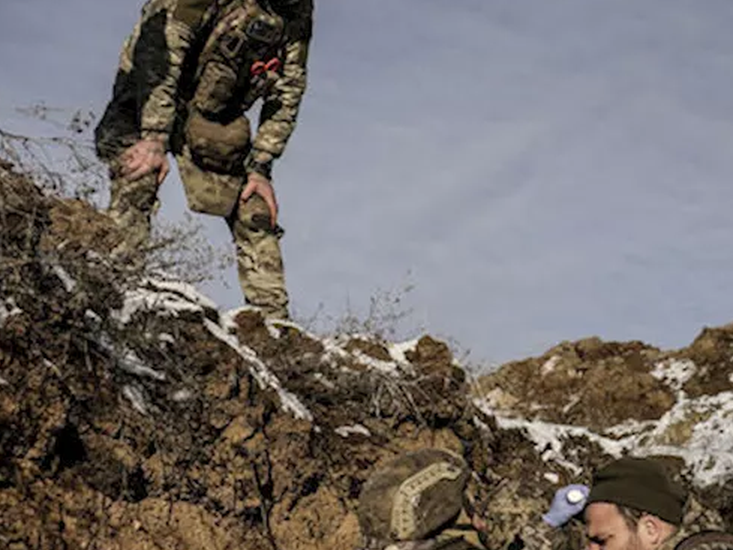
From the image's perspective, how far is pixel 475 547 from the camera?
425 centimetres

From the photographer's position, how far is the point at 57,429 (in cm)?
471

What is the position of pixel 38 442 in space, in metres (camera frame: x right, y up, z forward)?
(-1.22, -0.63, 4.60)

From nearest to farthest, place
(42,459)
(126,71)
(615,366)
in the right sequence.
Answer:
(42,459)
(126,71)
(615,366)

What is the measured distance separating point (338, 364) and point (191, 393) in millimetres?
1301

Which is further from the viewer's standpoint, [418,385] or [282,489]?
[418,385]

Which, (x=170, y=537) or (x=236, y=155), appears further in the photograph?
(x=236, y=155)

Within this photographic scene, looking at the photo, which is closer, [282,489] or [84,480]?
[84,480]

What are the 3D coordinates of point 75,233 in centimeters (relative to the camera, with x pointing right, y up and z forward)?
(-132, 20, 551)

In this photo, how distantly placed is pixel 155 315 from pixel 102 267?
0.38m

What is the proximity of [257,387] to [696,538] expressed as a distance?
2.72 m

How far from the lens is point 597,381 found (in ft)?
42.0

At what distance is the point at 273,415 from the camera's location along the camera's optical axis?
19.2 ft

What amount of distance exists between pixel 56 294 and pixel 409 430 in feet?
7.63

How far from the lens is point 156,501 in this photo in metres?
4.99

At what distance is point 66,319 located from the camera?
5108 mm

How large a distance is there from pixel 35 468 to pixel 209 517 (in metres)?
0.88

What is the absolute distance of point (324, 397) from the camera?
638cm

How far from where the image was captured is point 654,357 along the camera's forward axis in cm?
1331

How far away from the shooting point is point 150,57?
21.4 ft

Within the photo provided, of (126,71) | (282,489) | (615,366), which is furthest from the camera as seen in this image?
(615,366)

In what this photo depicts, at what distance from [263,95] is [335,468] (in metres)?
2.42

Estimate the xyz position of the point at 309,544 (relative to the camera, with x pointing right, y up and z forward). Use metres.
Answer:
(-0.25, -1.29, 5.60)
